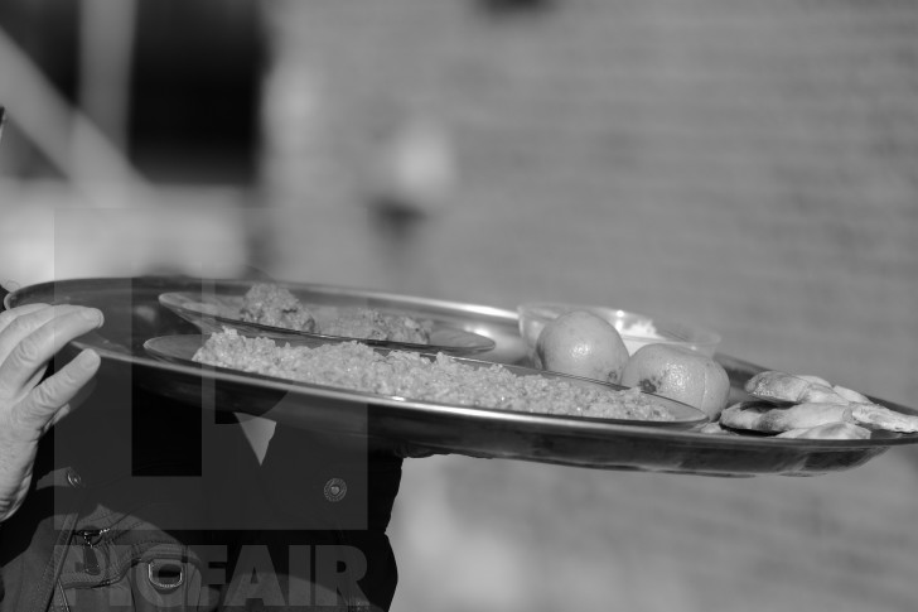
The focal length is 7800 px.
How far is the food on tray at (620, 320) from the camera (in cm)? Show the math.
Edge pixels: (518, 322), (717, 335)
Physical span ≈ 13.1 cm
Span in pixels = √((717 − 518)² + (335 − 322)²) = 199 px
Depth = focal length × physical span / span in pixels = 7800 × 13.1 / 199 = 513.5 cm
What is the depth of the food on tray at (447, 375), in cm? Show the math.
Edge pixels: (198, 348), (699, 415)
Physical span ≈ 31.6 cm
Span in pixels = √((699 − 198)² + (415 − 348)²) = 505 px
Depth = focal length × physical span / span in pixels = 7800 × 31.6 / 505 = 488.1 cm
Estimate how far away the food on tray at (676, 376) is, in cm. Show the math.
Edge pixels: (628, 359), (729, 398)
Physical span ≈ 6.8 cm
Span in pixels = √((729 − 628)² + (398 − 359)²) = 108 px
Depth = focal length × physical span / span in pixels = 7800 × 6.8 / 108 = 491.1 cm
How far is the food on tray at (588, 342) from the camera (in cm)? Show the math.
Edge pixels: (535, 350), (627, 350)
Physical span ≈ 5.9 cm
Span in pixels = 627 − 535 = 92 px
Depth = focal length × physical span / span in pixels = 7800 × 5.9 / 92 = 500.2 cm
